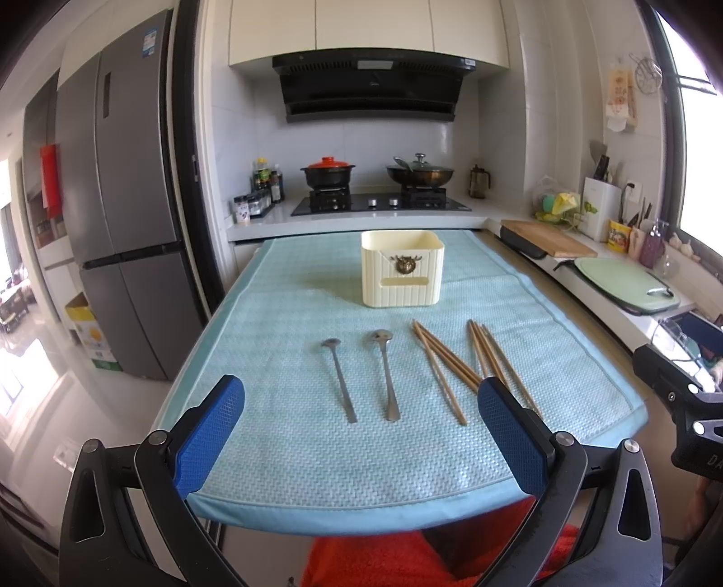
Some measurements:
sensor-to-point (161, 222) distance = 86.0 centimeters
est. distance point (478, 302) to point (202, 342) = 57.6 centimeters
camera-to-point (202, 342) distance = 47.9 centimeters
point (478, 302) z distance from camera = 56.6 centimeters
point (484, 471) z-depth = 25.0 centimeters
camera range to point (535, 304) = 54.8 centimeters
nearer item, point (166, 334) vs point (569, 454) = point (569, 454)
